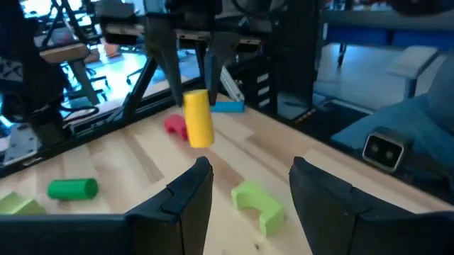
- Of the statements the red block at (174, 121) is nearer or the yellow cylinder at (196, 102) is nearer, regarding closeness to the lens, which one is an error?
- the red block is nearer
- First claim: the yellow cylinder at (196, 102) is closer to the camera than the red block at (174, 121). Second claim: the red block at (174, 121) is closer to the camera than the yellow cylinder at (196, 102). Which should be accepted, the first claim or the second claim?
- the first claim
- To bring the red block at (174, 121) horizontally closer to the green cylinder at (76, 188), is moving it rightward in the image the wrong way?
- yes
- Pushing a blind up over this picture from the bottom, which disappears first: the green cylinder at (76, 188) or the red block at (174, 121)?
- the green cylinder
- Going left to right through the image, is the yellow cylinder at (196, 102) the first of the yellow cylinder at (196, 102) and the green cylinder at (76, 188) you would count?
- no
